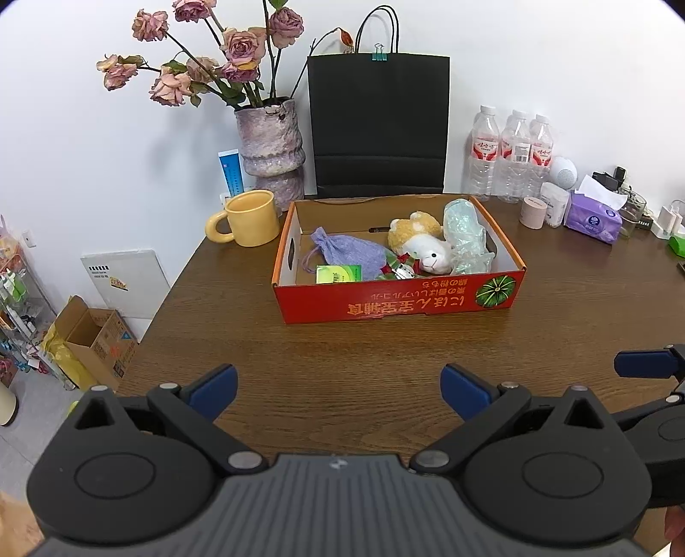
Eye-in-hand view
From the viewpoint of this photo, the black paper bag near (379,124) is 52.7 cm away.
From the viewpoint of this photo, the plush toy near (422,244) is 46.1 cm away.
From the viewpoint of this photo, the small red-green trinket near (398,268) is 43.9 cm away.
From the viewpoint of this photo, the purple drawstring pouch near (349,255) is 51.2 cm away.
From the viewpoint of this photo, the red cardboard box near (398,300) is 40.0 cm away.
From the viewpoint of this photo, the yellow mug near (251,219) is 54.9 cm away.
